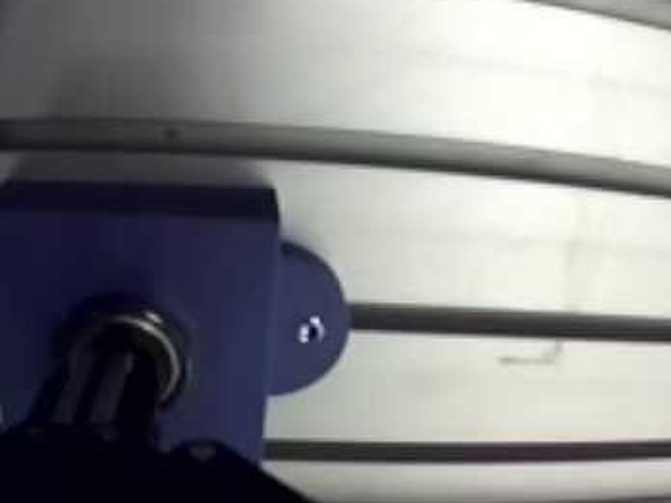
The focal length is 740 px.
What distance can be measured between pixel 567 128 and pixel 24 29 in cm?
14.8

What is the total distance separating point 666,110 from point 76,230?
0.167 m

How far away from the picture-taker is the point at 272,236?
175 mm

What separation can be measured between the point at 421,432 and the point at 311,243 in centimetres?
7.6

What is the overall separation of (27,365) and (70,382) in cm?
3.7

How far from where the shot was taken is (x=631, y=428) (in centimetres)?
24.6

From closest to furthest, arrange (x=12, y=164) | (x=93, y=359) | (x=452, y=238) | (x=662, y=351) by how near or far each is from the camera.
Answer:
(x=93, y=359)
(x=12, y=164)
(x=452, y=238)
(x=662, y=351)

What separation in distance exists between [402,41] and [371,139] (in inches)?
1.14

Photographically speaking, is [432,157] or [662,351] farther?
[662,351]

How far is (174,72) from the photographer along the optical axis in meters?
0.181

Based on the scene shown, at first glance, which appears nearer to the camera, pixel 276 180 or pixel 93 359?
pixel 93 359

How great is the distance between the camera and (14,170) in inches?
7.31

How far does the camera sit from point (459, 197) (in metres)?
0.204

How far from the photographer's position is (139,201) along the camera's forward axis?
7.00 inches

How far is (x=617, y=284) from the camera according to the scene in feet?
0.726

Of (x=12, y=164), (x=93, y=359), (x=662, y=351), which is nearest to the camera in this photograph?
(x=93, y=359)

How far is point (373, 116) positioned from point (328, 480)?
0.403ft

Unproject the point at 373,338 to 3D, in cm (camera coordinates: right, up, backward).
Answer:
(1.1, -2.6, -21.9)

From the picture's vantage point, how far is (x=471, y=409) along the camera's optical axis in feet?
0.766

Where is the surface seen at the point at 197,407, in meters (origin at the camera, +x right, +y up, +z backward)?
(-0.036, -0.041, -0.191)

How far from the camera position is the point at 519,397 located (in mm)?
234

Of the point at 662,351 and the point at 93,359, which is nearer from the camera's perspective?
the point at 93,359

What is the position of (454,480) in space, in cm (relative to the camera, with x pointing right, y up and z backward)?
(4.2, -7.9, -24.7)
